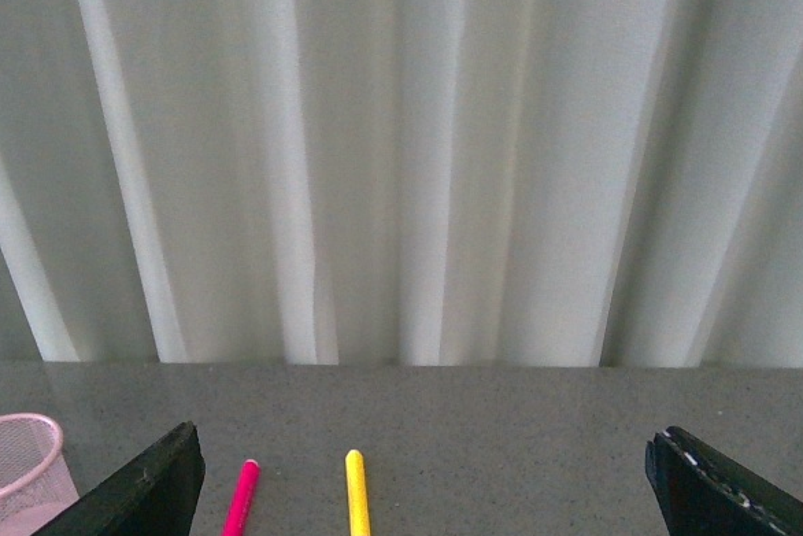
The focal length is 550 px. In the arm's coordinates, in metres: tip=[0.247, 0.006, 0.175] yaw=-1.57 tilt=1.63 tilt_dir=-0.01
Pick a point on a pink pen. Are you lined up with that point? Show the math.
Pink pen: pixel (232, 531)
Spot straight below the gripper: below the image
Error right in the image ≈ -0.125 m
Error up in the image ≈ 0.227 m
Image right, in the arm's axes = (cos(yaw), sin(yaw)) = (cos(-1.57), sin(-1.57)) = (0.001, -1.000)
Image up, in the arm's axes = (-sin(yaw), cos(yaw)) = (1.000, 0.001)
Move = error right × image right + error up × image up = -0.125 × (0.001, -1.000) + 0.227 × (1.000, 0.001) = (0.227, 0.125) m
New position = tip + move = (0.247, 0.006) + (0.227, 0.125) = (0.474, 0.131) m
Distance to move = √(0.227² + 0.125²) = 0.259 m
Lined up (within 0.02 m)? 0.259 ≥ 0.02, so no
